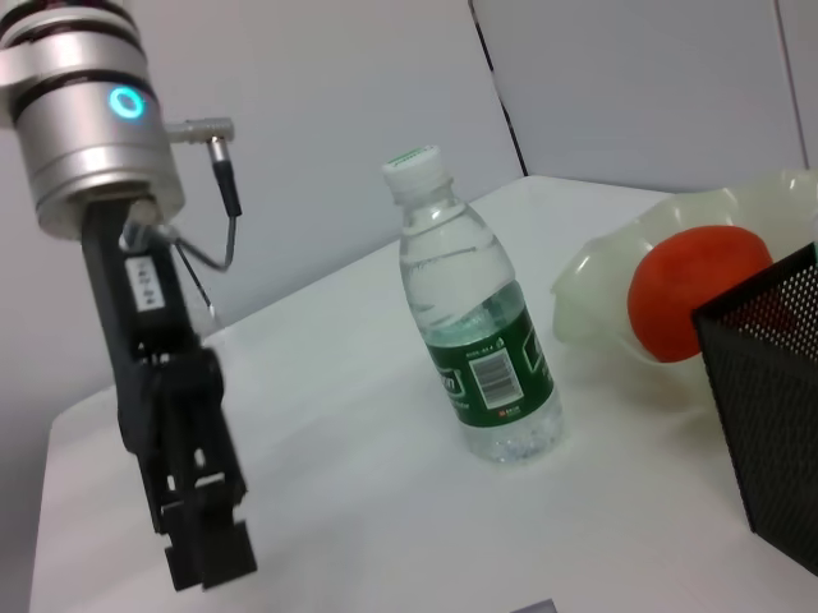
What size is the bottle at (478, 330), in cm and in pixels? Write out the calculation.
Physical size ~ 17.9 cm
Edge pixels: (408, 154), (529, 457)
Size in pixels = sqrt((529 - 408)**2 + (457 - 154)**2) = 326 px
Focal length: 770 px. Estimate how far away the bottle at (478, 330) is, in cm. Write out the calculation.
Distance = focal length * physical size / size in pixels = 770 * 17.9 / 326 = 42.3 cm
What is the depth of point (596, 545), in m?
0.36
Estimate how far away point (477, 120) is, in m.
0.91
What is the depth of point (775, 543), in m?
0.32
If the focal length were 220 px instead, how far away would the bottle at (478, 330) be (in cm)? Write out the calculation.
Distance = focal length * physical size / size in pixels = 220 * 17.9 / 326 = 12.1 cm
